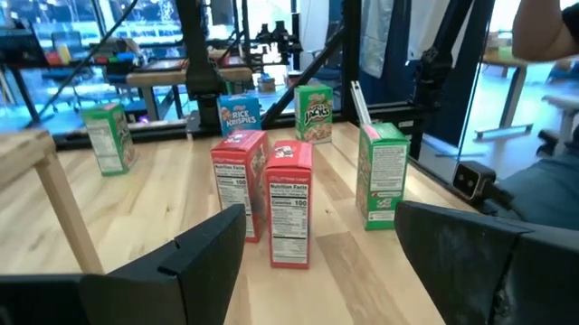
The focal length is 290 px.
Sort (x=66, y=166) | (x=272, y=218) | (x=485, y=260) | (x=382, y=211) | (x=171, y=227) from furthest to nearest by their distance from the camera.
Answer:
(x=66, y=166), (x=171, y=227), (x=382, y=211), (x=272, y=218), (x=485, y=260)

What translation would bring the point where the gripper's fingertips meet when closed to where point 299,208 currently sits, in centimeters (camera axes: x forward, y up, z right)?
(17.3, -2.2, -0.3)

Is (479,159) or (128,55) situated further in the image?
(128,55)

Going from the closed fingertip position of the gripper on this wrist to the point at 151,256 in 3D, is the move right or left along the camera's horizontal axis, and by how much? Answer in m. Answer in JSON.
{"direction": "left", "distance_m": 0.043}

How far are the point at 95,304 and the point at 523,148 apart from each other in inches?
139.38

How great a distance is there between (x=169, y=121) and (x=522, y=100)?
399.8cm

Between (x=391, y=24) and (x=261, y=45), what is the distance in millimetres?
1654

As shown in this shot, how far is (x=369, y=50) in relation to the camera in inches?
139.63

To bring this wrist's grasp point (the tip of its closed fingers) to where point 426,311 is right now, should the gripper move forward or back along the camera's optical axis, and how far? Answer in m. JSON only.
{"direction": "forward", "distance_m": 0.155}

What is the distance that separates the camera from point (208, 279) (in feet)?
0.240

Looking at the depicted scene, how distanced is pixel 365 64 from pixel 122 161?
356.1 centimetres

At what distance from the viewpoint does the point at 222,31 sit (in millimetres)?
2835

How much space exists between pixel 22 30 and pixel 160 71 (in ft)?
8.407

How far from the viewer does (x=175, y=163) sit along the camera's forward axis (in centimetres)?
58.7

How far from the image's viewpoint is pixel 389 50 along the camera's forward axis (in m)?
3.335

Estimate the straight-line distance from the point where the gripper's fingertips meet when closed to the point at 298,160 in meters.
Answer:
0.173

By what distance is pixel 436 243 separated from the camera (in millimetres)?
80

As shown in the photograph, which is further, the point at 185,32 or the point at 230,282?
the point at 185,32

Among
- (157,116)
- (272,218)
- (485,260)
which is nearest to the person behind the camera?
(485,260)

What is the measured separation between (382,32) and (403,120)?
298.3 centimetres

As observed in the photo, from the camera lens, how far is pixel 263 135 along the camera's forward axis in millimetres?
360

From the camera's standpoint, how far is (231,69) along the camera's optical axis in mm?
1903

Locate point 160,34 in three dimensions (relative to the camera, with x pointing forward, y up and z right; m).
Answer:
(3.845, 1.729, -1.743)

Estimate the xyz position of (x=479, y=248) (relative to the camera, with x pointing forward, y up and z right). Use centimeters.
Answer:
(6.5, -1.9, 4.2)

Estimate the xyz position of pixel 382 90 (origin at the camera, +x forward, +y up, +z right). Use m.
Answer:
(3.548, 0.906, 1.087)

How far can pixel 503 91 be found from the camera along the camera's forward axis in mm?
3325

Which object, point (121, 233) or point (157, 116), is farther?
point (157, 116)
